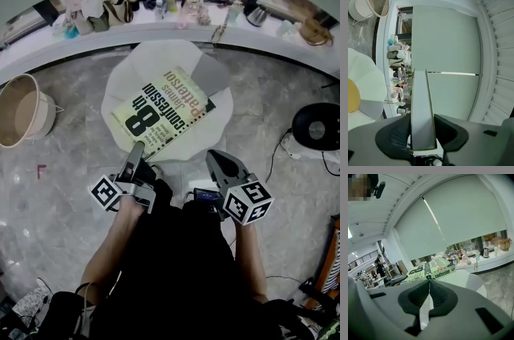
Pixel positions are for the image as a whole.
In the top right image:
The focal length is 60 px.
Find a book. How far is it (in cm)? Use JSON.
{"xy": [422, 111], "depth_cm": 9.6}
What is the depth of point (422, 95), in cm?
11.3
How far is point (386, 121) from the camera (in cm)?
6.2
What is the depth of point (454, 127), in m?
0.05
